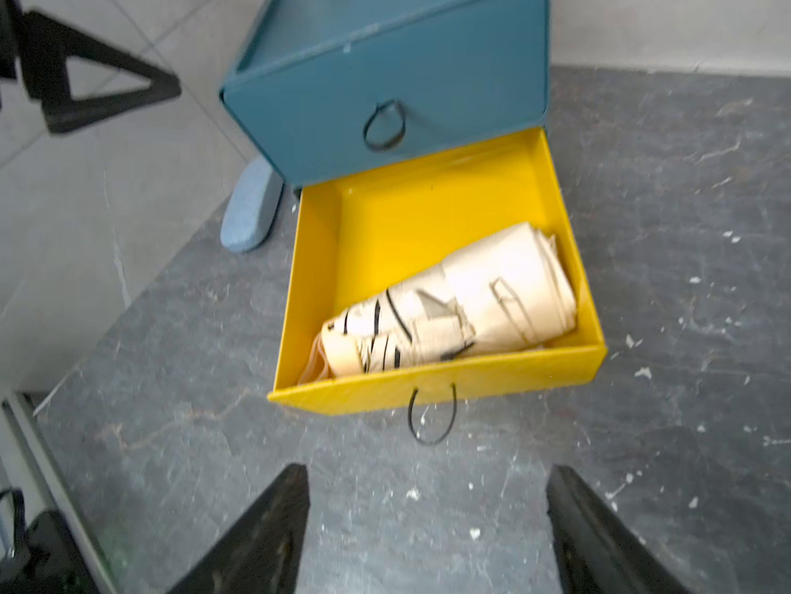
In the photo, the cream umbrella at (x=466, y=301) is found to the right of the gripper.
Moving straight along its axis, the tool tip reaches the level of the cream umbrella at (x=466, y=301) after twelve centimetres.
